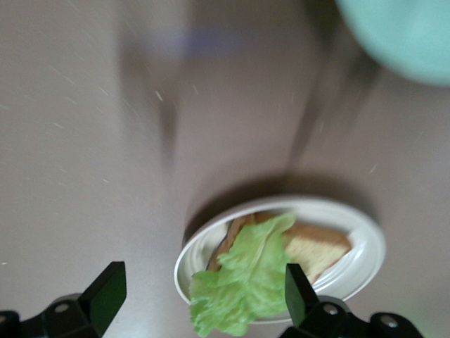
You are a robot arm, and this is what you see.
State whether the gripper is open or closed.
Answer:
Open
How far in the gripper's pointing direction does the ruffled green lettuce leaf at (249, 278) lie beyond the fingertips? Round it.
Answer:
approximately 8cm
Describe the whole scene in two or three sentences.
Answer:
A white plate with pieces of bread and a green lettuce leaf rests on a shiny grey-beige surface marked with small scratches. Part of a round mint-coloured object shows in the top right corner. Two black gripper jaws reach in from the bottom, and the surface has blurry shadows and reflections.
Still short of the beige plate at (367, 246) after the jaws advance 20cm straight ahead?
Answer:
no
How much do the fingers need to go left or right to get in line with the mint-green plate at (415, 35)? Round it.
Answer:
11cm to the right
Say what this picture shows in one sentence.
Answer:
A white plate holding bread and a ruffled green lettuce leaf sits on a greyish surface, with two black gripper jaws at the bottom of the view.
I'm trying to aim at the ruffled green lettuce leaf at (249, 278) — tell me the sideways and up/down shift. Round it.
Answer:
3cm to the right, 5cm down
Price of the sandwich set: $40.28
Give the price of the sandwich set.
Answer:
$40.28
